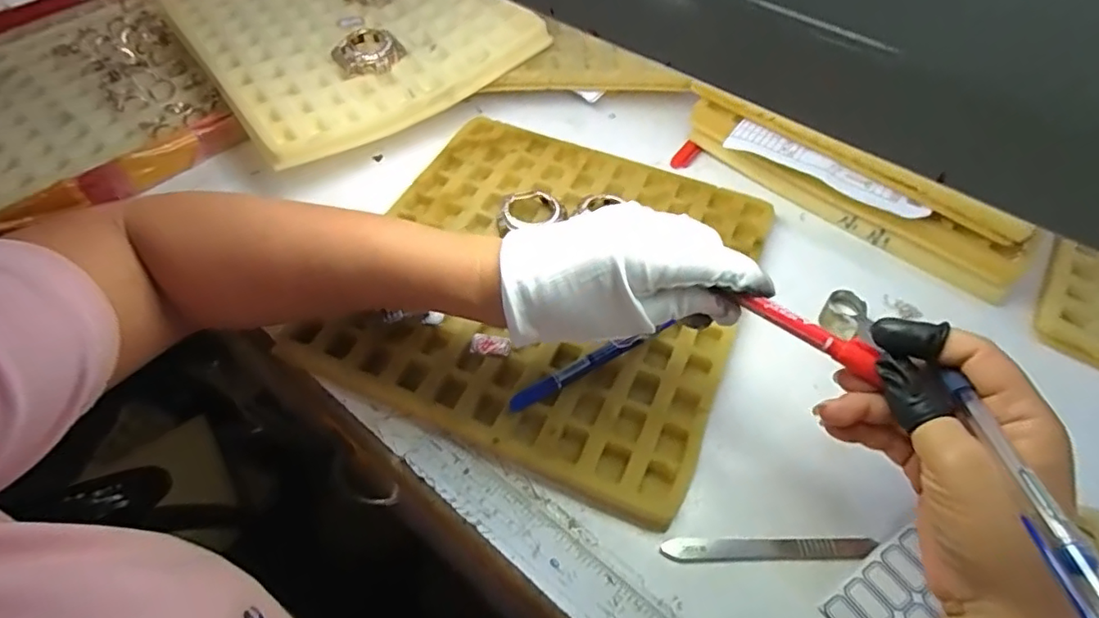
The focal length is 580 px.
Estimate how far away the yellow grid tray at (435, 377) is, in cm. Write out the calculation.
Endpoints: (284, 331), (676, 515)
Actual size ≈ 30.1 cm
Size in pixels = √((676 - 284)² + (515 - 331)²) = 433 px
Distance = focal length × actual size / size in pixels = 580 × 30.1 / 433 = 40.3 cm
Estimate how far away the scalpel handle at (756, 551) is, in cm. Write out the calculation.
Endpoints: (658, 549), (873, 549)
Actual size ≈ 11.3 cm
Size in pixels = 873 - 658 = 215 px
Distance = focal length × actual size / size in pixels = 580 × 11.3 / 215 = 30.5 cm
